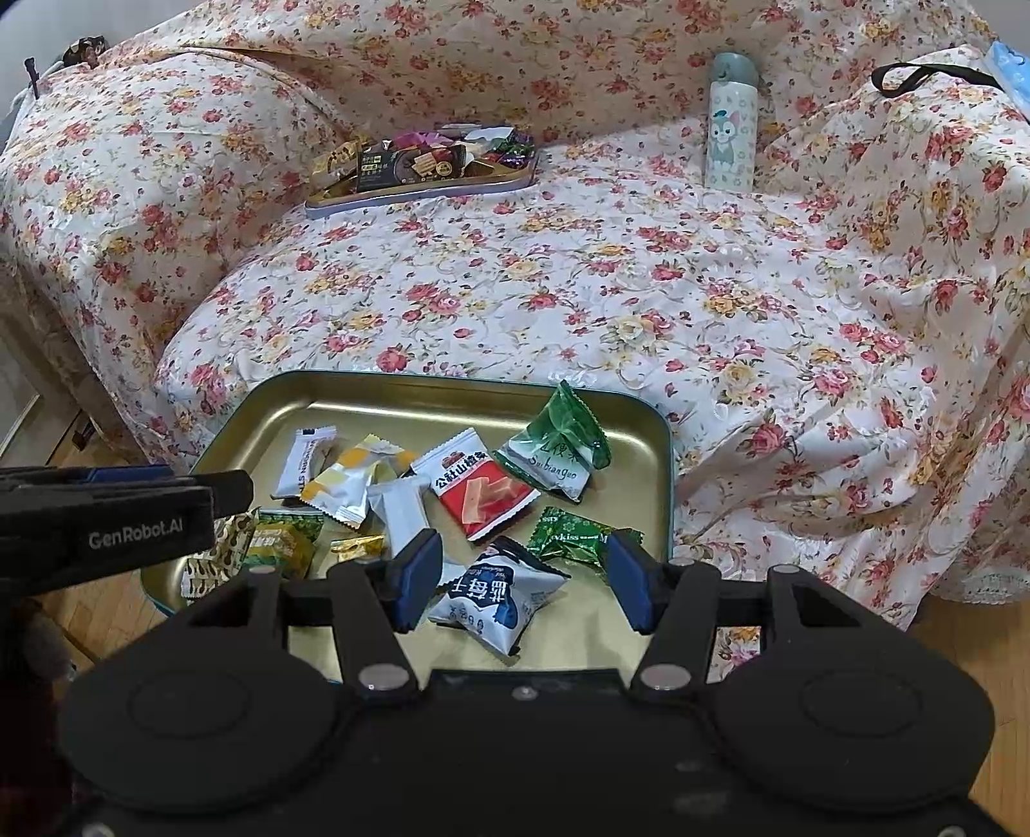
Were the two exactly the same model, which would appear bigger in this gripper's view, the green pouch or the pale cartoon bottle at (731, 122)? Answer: the green pouch
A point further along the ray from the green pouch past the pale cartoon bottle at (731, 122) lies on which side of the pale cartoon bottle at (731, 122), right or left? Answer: right
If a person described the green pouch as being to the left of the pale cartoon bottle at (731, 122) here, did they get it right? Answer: yes
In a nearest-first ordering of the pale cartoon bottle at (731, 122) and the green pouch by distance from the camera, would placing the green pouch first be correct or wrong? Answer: correct
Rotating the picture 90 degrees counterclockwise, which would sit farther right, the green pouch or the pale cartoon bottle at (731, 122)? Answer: the green pouch
